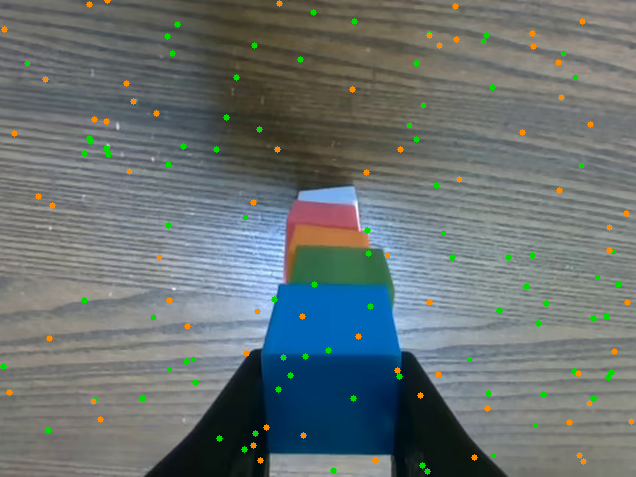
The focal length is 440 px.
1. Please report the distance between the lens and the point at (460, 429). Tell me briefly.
Maybe 6.9 cm.
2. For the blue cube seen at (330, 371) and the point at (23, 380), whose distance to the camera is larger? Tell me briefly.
The point at (23, 380) is deeper.
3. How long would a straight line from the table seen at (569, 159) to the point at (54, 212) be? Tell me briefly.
Around 24.0 cm.
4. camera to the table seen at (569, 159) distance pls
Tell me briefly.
19.4 cm or so.
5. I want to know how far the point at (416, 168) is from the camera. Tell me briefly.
The point at (416, 168) sits about 19.7 cm away.
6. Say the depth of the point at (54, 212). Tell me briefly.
Approximately 20.6 cm.
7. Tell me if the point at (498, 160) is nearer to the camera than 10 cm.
No
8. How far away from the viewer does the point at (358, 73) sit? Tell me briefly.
Close to 18.5 cm.
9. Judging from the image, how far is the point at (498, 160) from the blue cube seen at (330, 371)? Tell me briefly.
Roughly 15.1 cm.
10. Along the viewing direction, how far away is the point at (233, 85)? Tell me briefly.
18.7 cm from the camera.
